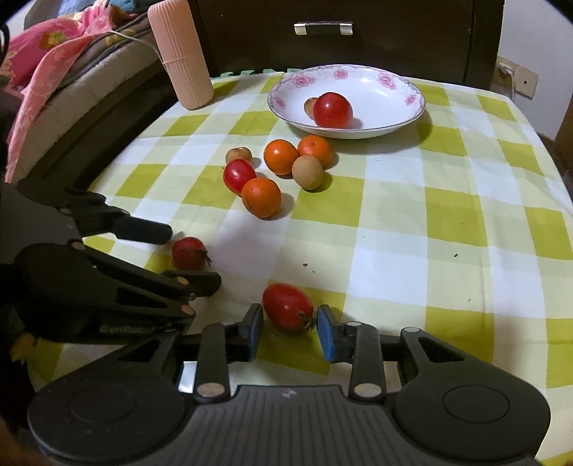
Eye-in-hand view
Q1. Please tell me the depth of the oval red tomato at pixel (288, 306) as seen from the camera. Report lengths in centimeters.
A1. 13.6 cm.

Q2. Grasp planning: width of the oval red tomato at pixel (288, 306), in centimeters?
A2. 2.9 cm.

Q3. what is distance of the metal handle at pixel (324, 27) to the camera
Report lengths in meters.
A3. 0.291 m.

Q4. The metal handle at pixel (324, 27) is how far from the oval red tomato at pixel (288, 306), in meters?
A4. 0.393 m.

